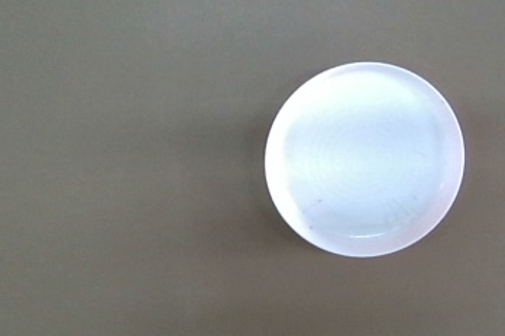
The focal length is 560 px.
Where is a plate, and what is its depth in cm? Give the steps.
Location: (366, 145)
Endpoints: (294, 229), (434, 89)
Size in pixels = sqrt((434 - 294)^2 + (229 - 89)^2) = 198 px
True size: about 18.4 cm
Distance from the camera = focal length * true size / size in pixels = 560 * 18.4 / 198 = 52.0 cm
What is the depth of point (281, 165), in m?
0.531
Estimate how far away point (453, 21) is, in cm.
51.0
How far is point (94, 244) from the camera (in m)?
0.557
